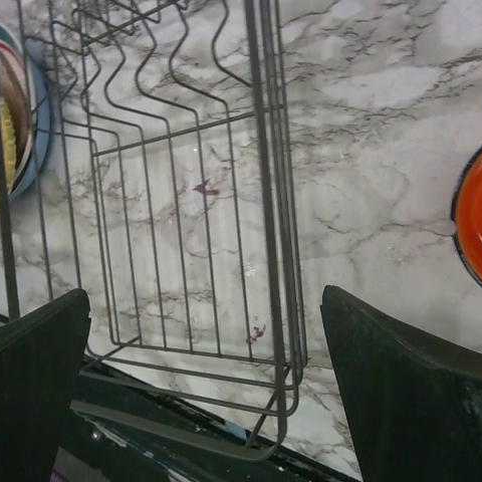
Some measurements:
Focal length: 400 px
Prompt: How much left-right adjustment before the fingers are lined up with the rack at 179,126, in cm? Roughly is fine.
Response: Roughly 3 centimetres to the left for the rack at 179,126.

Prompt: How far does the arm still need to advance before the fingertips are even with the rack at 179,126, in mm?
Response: Still 235 millimetres.

